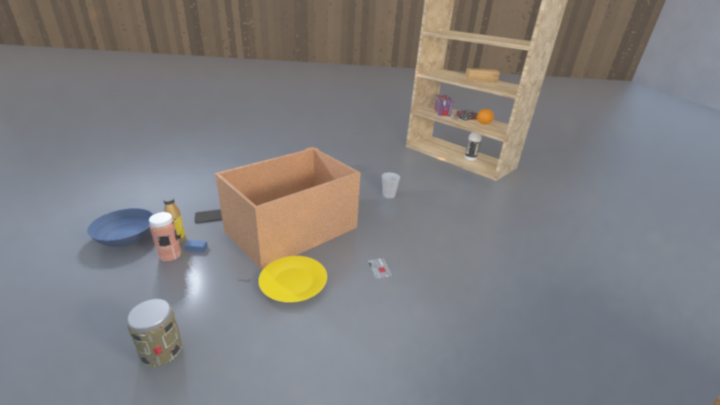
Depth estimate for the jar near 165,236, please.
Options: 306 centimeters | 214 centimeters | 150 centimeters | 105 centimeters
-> 105 centimeters
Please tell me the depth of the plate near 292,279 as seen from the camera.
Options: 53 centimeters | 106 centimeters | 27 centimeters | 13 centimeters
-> 106 centimeters
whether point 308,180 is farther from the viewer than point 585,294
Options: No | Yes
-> Yes
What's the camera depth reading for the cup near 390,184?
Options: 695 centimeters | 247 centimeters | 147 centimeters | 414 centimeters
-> 147 centimeters
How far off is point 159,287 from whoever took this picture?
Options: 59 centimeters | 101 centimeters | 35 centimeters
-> 101 centimeters
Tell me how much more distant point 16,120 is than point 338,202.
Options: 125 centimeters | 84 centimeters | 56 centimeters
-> 84 centimeters
